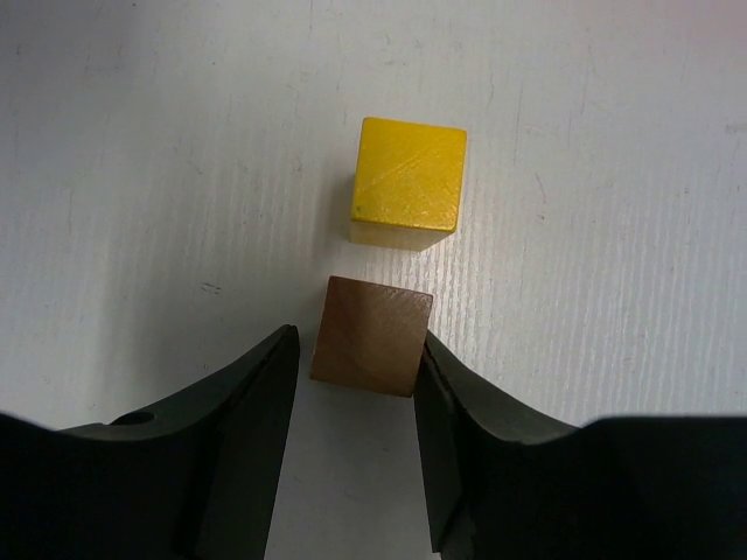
Scrolling through this picture from its upper end, which of the brown block near (375, 323) or the painted yellow cube near (411, 163) do you come across first?
the painted yellow cube
Moving your eyes upward from the bottom of the picture, which do you hit first: the brown block near (375, 323) or the painted yellow cube near (411, 163)?
the brown block
